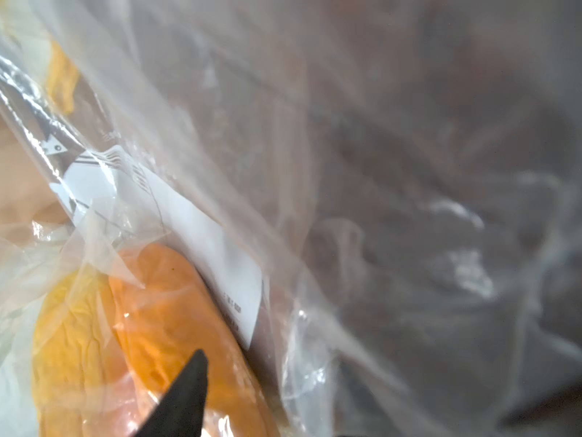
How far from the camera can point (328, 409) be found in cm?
6.9

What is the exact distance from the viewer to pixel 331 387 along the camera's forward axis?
0.092 metres

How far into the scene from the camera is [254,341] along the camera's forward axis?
11.9 cm

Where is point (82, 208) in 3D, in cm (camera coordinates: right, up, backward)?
(-15.5, 0.7, -16.6)

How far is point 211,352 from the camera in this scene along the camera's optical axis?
0.336 ft

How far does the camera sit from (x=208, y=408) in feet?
0.212

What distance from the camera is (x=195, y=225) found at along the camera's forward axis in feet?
0.343

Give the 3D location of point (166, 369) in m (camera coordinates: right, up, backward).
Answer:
(-0.052, -0.058, -0.096)

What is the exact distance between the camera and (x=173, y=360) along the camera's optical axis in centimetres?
9.7

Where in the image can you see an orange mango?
(165, 311)

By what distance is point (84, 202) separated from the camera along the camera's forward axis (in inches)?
6.28

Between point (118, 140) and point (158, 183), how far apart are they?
29 mm
